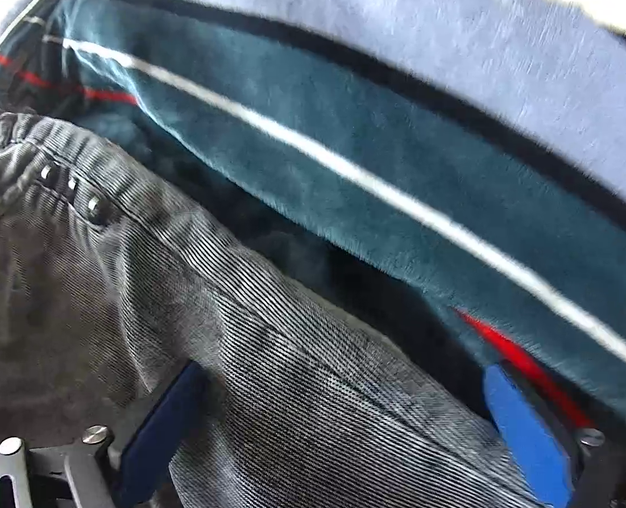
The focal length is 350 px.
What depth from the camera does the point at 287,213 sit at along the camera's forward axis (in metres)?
0.14

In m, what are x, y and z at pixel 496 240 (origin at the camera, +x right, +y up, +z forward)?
(0.060, 0.005, 0.104)

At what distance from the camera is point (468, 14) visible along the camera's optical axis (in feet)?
0.32

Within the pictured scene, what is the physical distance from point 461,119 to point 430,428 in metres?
0.10

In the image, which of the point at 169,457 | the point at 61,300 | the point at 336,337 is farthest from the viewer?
the point at 61,300

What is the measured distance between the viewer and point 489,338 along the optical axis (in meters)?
0.11

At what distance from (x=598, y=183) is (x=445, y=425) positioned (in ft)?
0.31

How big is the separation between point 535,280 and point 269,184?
0.358 feet

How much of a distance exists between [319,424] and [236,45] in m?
0.16

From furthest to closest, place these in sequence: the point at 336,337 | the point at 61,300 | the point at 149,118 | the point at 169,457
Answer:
the point at 149,118 > the point at 61,300 > the point at 336,337 > the point at 169,457

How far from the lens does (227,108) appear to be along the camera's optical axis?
146mm

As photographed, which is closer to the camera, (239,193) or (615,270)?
(615,270)

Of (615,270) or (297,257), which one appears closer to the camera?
(615,270)

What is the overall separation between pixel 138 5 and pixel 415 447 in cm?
25.1

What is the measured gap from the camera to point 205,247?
122 mm

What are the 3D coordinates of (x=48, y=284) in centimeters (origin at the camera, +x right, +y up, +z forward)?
(-13.5, -1.4, 13.9)

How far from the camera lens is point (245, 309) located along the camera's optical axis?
0.11m

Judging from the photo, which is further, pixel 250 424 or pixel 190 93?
pixel 190 93

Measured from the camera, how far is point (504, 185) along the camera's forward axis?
10.2 cm

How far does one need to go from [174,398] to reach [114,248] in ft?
0.23

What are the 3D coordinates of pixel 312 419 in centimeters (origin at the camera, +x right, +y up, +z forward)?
(-0.1, -4.9, 9.6)

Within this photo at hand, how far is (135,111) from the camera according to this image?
17.8 cm

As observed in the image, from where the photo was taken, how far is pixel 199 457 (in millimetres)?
94
